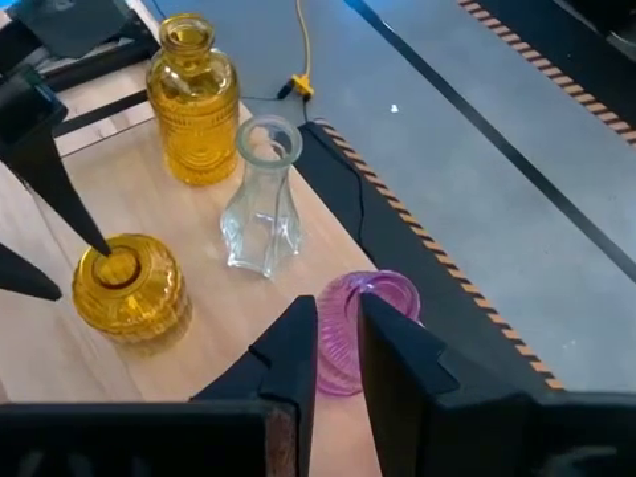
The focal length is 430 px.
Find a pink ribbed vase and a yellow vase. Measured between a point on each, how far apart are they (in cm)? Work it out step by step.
Pink ribbed vase: pixel (390, 285), depth ~ 20.9 cm
Yellow vase: pixel (192, 81), depth ~ 27.9 cm
Difference in the image plane ~ 17.0 cm
Depth difference = 27.9 - 20.9 = 7.0 cm
Distance = sqrt(difference in the image plane**2 + depth difference**2) = sqrt(17.0**2 + 7.0**2) = 18.4 cm
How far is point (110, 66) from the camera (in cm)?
58.5
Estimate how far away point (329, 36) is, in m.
1.93
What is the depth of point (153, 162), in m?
0.36
